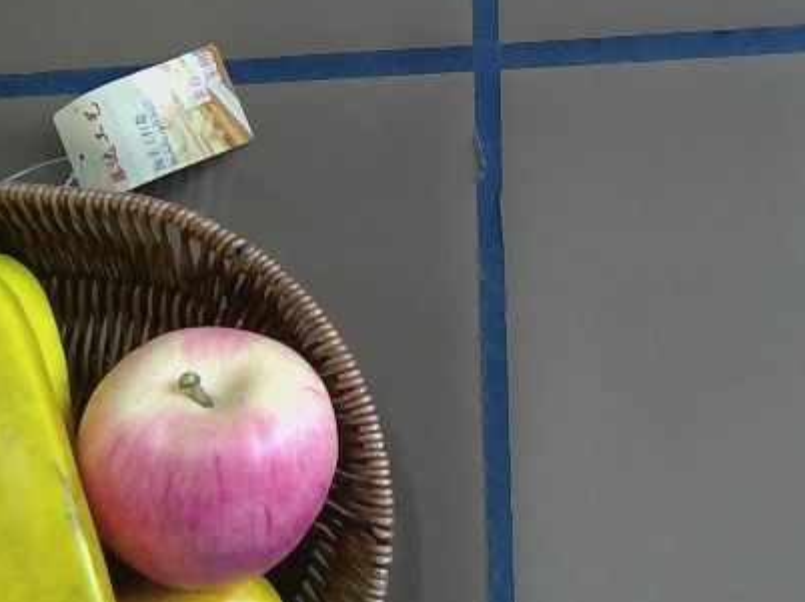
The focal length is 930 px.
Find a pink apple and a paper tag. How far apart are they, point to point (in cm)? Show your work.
Pink apple: pixel (207, 443), depth ≈ 27.9 cm
Paper tag: pixel (167, 117), depth ≈ 36.5 cm
Difference in the image plane ≈ 11.6 cm
Depth difference = 36.5 - 27.9 = 8.6 cm
Distance = sqrt(difference in the image plane^2 + depth difference^2) = sqrt(11.6^2 + 8.6^2) = 14.4 cm
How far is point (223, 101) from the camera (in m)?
0.367
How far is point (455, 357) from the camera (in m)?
0.356
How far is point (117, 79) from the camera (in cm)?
37.6
